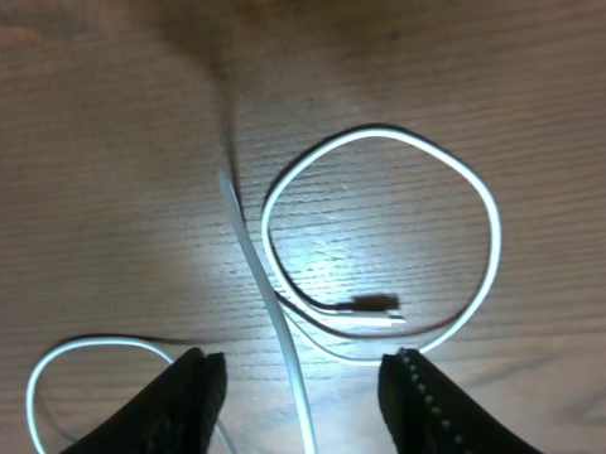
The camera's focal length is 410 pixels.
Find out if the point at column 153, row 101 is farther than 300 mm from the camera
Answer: no
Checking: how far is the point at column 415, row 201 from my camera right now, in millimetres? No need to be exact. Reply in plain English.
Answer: About 176 mm from the camera.
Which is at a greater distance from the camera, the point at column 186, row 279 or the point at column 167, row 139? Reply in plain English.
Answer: It would be the point at column 186, row 279.
